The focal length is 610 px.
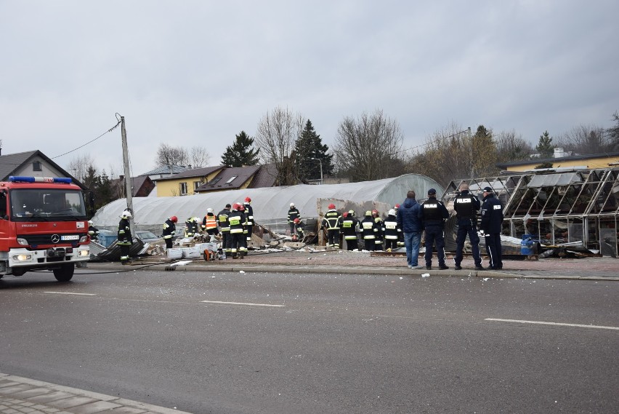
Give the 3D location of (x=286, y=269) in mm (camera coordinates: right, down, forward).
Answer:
(-678, 1851, 18141)

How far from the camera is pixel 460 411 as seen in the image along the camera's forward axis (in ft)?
16.4

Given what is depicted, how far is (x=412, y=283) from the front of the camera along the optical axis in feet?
44.4

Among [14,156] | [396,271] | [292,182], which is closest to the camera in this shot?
[396,271]

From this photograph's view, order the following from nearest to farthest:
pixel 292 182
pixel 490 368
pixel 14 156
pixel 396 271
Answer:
pixel 490 368
pixel 396 271
pixel 292 182
pixel 14 156

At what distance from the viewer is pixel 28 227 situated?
16406 mm

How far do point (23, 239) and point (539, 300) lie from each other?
13012mm

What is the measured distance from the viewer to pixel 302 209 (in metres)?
37.4

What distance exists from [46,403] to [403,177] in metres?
32.5

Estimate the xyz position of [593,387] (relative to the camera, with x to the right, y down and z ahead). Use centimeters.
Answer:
(247, 157, 534)

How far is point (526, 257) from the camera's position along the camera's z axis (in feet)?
57.0

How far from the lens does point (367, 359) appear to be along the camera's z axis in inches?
265

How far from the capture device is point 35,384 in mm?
6137

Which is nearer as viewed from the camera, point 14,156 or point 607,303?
point 607,303

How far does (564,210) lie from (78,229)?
16.7 m

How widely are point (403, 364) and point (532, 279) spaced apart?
7694mm

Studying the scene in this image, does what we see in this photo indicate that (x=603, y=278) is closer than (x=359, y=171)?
Yes

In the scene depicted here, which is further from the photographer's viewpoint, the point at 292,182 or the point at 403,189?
the point at 292,182

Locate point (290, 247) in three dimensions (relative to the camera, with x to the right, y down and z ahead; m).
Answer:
(-0.82, 1.80, 27.05)

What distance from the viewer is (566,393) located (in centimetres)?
522

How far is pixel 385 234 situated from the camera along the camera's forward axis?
2534cm

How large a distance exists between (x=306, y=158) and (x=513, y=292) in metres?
65.5

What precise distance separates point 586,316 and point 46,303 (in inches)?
408
